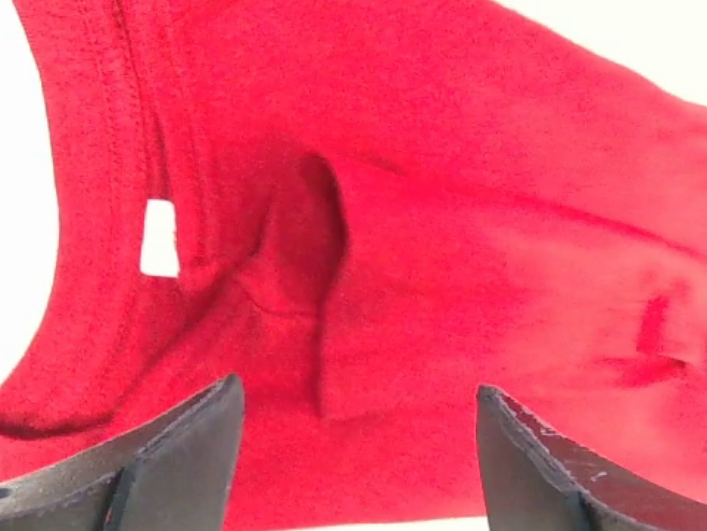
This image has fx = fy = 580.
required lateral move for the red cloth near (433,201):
Right
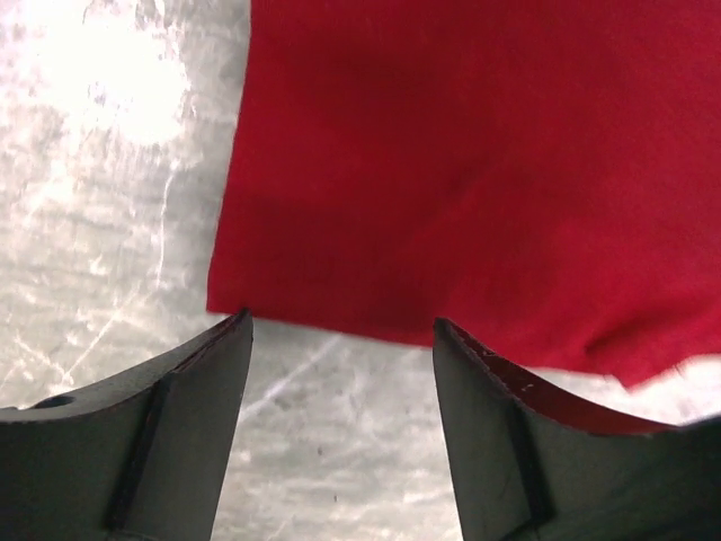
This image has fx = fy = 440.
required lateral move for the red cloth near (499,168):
Right
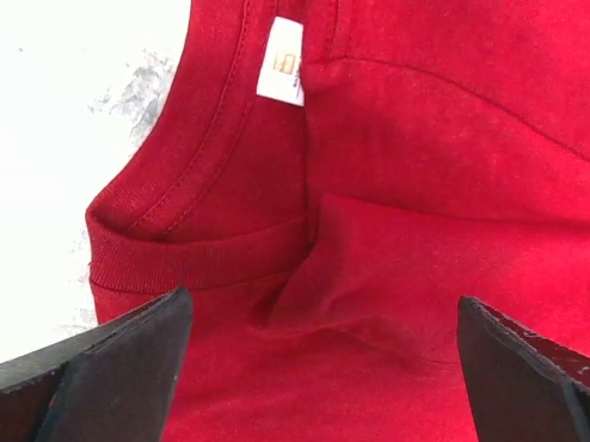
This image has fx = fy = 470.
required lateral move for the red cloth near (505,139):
Right
